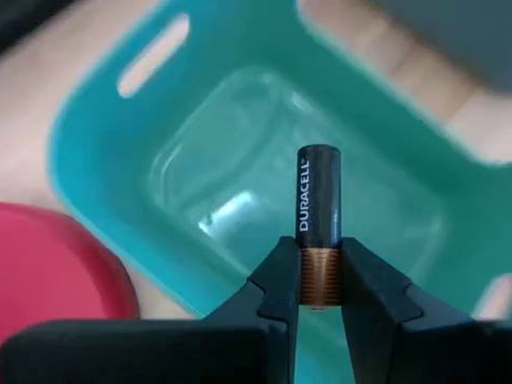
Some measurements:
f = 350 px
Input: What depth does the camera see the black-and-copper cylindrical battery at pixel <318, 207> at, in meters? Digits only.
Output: 0.101
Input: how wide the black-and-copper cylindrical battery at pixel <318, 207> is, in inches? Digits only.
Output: 0.5
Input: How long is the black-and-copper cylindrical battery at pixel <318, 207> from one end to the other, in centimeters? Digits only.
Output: 4.7
